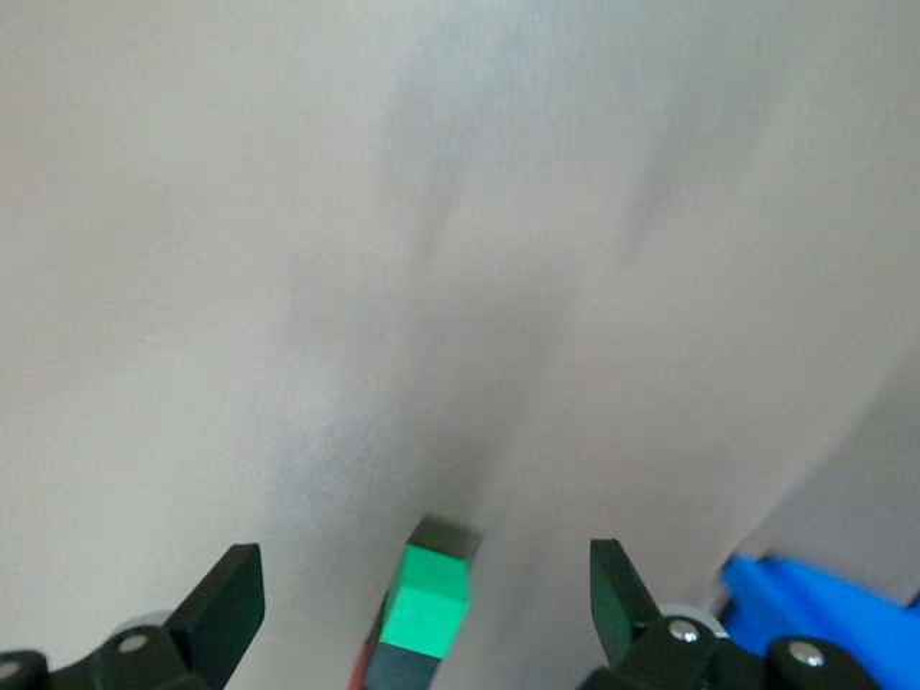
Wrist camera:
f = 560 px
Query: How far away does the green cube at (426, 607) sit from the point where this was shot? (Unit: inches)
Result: The depth is 10.5 inches.
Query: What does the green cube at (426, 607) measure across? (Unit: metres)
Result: 0.038 metres or so.
